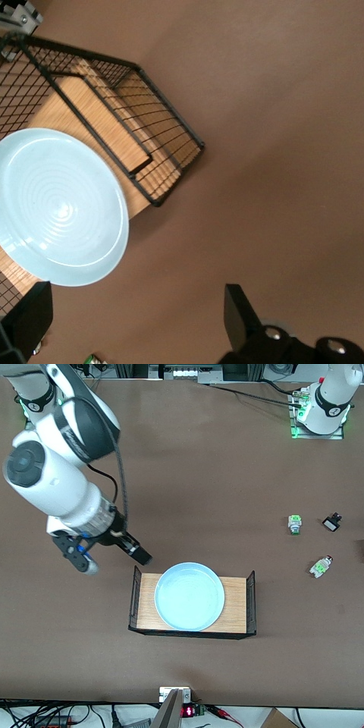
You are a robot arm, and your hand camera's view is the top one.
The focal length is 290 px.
Aligning the claw with the pale blue plate @ column 54, row 206 in the gripper's own frame takes 102mm to the left and 16mm up.
The axial distance from the jaws to the pale blue plate @ column 54, row 206 is 158mm.
